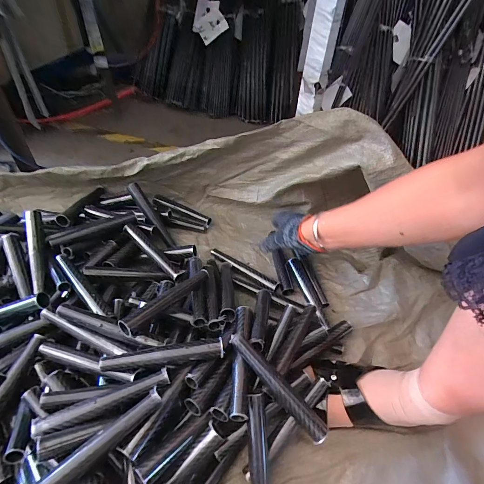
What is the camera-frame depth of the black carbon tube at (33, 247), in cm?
49.2
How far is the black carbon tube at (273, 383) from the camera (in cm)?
38.0
